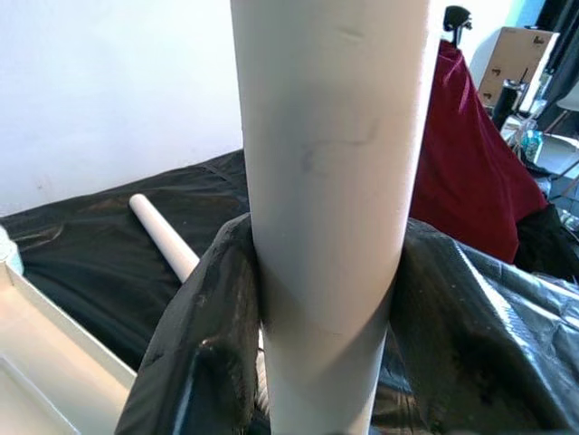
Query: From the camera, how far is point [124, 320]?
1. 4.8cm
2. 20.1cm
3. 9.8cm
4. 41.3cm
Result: 4.
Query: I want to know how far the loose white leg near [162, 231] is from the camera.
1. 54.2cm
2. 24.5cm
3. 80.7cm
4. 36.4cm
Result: 1.
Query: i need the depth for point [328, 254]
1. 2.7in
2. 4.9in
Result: 1.
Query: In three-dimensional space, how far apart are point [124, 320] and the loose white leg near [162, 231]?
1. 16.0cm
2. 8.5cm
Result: 1.
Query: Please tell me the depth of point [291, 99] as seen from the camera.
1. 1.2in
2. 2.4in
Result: 2.
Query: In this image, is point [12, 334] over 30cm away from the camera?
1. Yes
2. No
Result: 1.
